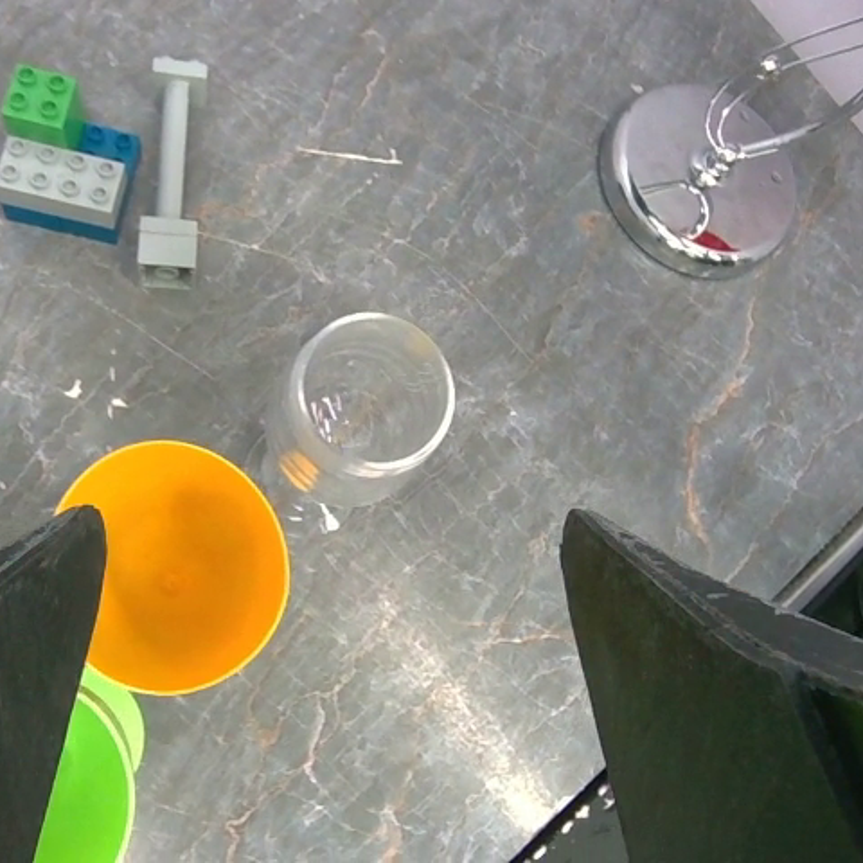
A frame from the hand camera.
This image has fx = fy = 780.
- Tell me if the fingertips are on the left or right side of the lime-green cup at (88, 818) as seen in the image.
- right
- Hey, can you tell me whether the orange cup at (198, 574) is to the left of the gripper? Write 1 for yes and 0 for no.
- 1
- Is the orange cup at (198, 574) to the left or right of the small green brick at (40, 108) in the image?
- right
